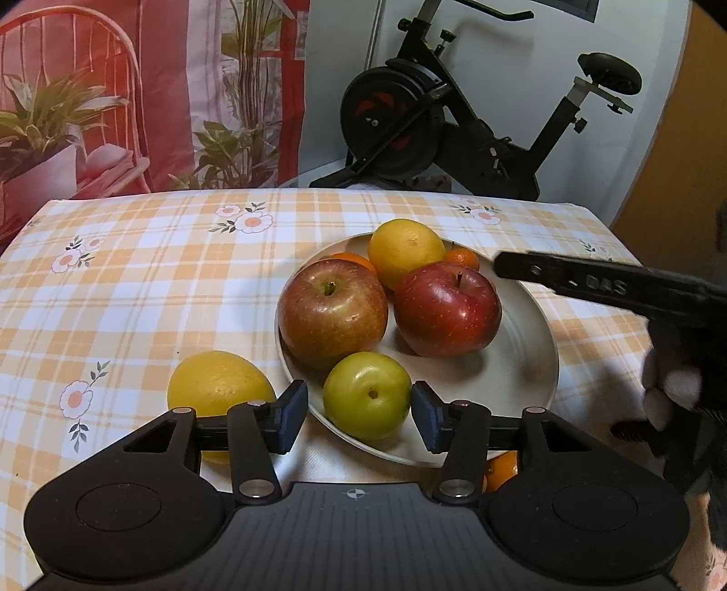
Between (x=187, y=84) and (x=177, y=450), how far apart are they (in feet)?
2.303

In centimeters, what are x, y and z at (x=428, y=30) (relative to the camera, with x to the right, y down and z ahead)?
(26.0, -99.5, 89.9)

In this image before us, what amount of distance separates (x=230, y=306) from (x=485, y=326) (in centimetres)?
18.0

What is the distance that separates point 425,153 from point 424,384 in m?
1.211

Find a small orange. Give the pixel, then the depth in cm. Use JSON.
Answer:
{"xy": [502, 468], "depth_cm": 15.4}

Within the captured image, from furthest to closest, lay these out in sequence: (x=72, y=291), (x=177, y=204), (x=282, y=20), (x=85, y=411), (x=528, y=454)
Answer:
(x=282, y=20)
(x=177, y=204)
(x=72, y=291)
(x=85, y=411)
(x=528, y=454)

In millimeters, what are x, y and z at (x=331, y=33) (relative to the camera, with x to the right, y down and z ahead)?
(-100, -1112, 1044)

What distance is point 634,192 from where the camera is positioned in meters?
0.546

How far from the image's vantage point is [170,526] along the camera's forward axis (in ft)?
0.147

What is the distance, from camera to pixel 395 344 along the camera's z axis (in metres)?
0.233

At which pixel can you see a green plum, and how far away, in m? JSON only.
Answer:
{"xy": [367, 395], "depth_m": 0.148}

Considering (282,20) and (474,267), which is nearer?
(474,267)

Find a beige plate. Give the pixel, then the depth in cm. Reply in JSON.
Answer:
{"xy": [527, 363], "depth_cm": 22.4}

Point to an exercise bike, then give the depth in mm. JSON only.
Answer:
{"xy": [454, 113], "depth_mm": 1010}

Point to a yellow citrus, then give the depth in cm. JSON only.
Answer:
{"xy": [404, 257], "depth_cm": 22.8}

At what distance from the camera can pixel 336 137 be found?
4.759 feet

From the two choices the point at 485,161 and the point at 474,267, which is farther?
the point at 485,161

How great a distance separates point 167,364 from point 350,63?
150.1 centimetres

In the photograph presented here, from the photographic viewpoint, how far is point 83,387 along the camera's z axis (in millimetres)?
178

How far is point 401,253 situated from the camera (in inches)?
9.01

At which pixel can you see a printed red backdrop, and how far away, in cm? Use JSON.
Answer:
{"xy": [136, 91], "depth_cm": 40.8}

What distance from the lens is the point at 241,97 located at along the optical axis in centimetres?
64.1

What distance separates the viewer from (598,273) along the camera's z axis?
138 millimetres
